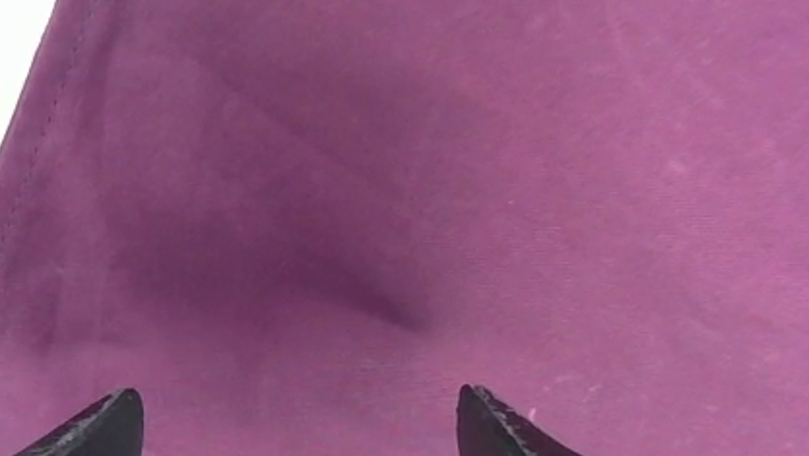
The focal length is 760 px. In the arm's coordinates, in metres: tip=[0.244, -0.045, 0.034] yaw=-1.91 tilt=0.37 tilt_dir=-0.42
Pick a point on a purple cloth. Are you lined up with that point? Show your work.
Purple cloth: pixel (485, 92)
Where the gripper would land: (301, 336)
Gap right in the image: about 0.036 m
Gap up in the image: about 0.054 m
Image right, in the arm's axes = (cos(yaw), sin(yaw)) = (cos(-1.91), sin(-1.91)) = (-0.333, -0.943)
Image up, in the arm's axes = (-sin(yaw), cos(yaw)) = (0.943, -0.333)
Move = gap right * image right + gap up * image up = 0.036 * (-0.333, -0.943) + 0.054 * (0.943, -0.333) = (0.039, -0.052) m
New position = tip + move = (0.244, -0.045) + (0.039, -0.052) = (0.283, -0.097) m
Length of the move = sqrt(0.039^2 + (-0.052)^2) = 0.065 m
Lined up (within 0.02 m)? 0.065 >= 0.02, so no
